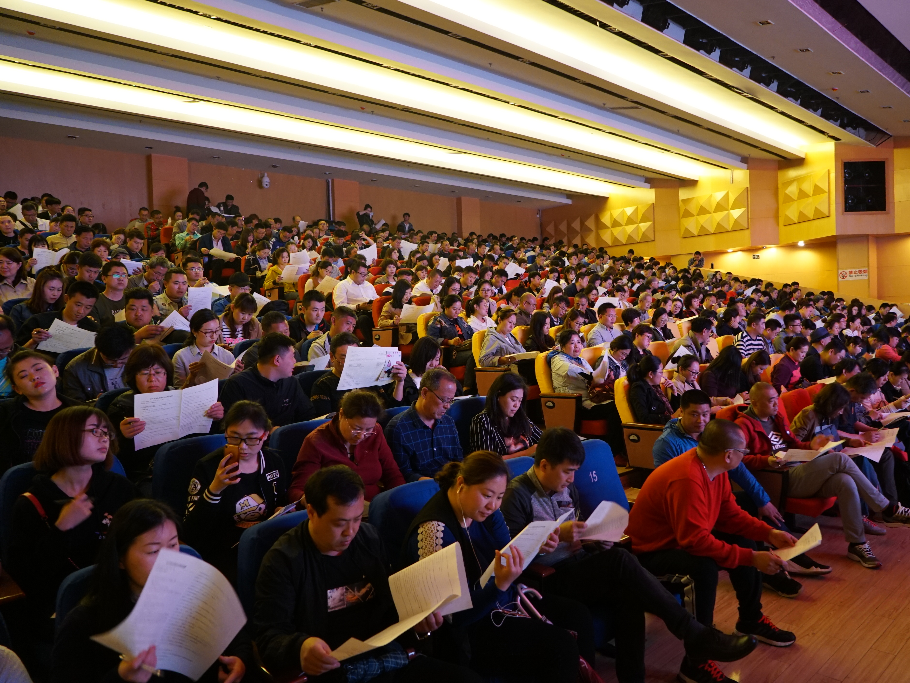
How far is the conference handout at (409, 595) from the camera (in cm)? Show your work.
Edge pixels: (332, 653), (470, 593)
True span ≈ 43.1 cm
Span in pixels = √((470 − 332)² + (653 − 593)²) = 150 px
Focal length ≈ 680 px
Depth = focal length × true span / span in pixels = 680 × 43.1 / 150 = 195.4 cm
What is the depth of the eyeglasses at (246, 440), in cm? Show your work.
Edge pixels: (225, 438), (263, 439)
True span ≈ 14.6 cm
Span in pixels = √((263 − 225)² + (439 − 438)²) = 38 px
Depth = focal length × true span / span in pixels = 680 × 14.6 / 38 = 261.3 cm
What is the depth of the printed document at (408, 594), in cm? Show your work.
Edge pixels: (331, 652), (469, 592)
True span ≈ 43.0 cm
Span in pixels = √((469 − 331)² + (652 − 592)²) = 150 px
Depth = focal length × true span / span in pixels = 680 × 43.0 / 150 = 194.9 cm
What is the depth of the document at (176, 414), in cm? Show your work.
Edge pixels: (134, 415), (217, 399)
True span ≈ 36.9 cm
Span in pixels = √((217 − 134)² + (415 − 399)²) = 85 px
Depth = focal length × true span / span in pixels = 680 × 36.9 / 85 = 295.2 cm
